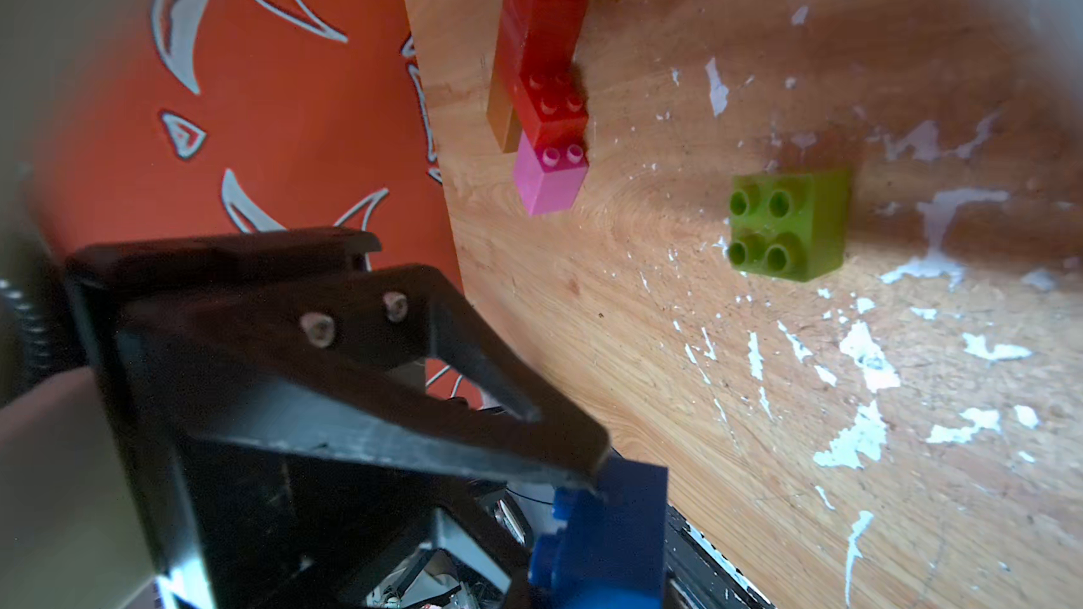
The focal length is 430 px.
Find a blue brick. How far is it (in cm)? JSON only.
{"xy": [614, 540], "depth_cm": 8.6}
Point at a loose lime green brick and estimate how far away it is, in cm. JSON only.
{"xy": [788, 226], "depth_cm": 13.8}
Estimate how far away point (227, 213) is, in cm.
51.2
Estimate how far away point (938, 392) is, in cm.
13.2
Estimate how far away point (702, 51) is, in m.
0.171
